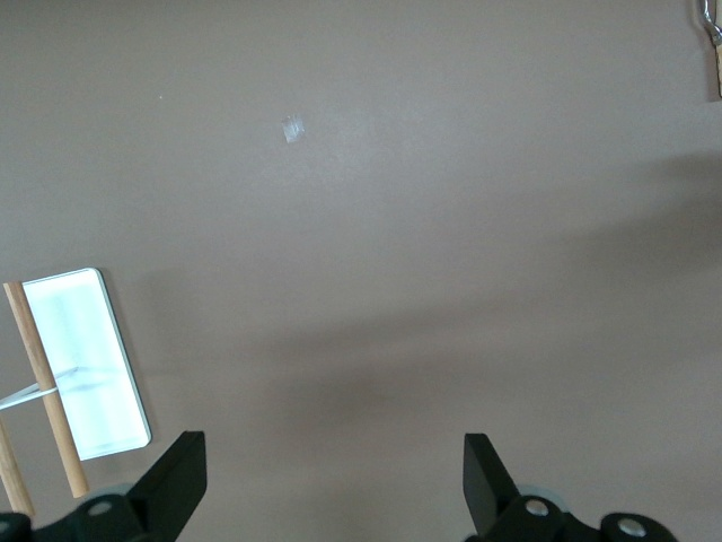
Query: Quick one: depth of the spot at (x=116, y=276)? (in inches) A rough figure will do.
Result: 21 in or so.
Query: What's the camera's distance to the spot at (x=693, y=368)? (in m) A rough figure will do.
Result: Its depth is about 0.56 m.
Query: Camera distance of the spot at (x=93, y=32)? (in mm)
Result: Approximately 509 mm.
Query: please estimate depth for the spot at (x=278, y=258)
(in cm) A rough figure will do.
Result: Roughly 54 cm from the viewpoint.
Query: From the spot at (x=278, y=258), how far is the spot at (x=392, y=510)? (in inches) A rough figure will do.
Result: Roughly 15 in in a straight line.
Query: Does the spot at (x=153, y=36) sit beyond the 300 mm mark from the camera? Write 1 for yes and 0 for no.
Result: 1
